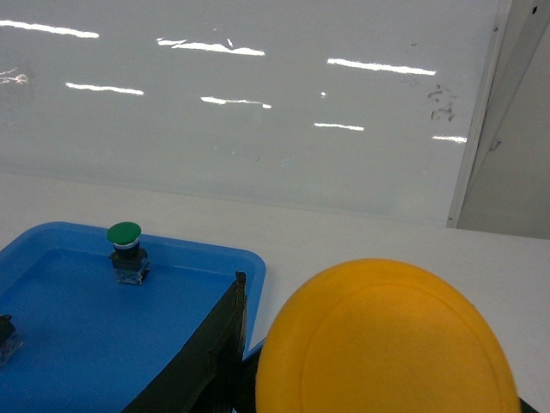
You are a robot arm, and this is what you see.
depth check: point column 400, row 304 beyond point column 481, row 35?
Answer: no
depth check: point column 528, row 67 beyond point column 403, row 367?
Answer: yes
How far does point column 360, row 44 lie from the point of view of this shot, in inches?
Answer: The camera is 22.2 inches from point column 360, row 44.
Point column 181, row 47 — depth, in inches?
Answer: About 22.8 inches from the camera.
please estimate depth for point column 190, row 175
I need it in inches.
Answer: Roughly 25.4 inches.
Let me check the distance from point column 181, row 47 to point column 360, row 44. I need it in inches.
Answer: My estimate is 11.8 inches.
